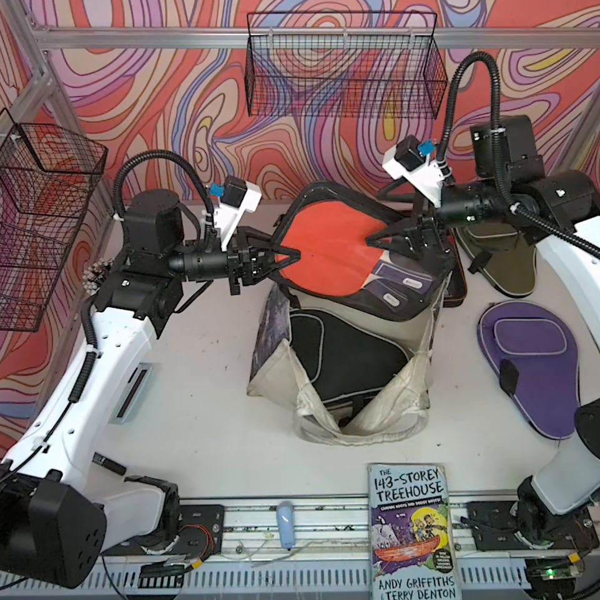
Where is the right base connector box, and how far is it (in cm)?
(547, 577), 71.6 cm
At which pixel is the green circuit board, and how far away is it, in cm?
(157, 575), 72.1 cm
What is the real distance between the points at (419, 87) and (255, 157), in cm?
43.7
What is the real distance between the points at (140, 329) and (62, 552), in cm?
20.4
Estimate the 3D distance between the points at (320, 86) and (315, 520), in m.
0.85
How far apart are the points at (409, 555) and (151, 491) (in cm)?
40.3
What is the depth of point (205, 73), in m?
0.99
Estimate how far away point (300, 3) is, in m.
0.89
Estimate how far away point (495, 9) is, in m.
0.89
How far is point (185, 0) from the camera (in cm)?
87.8
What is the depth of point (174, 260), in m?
0.59
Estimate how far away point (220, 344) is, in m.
0.97
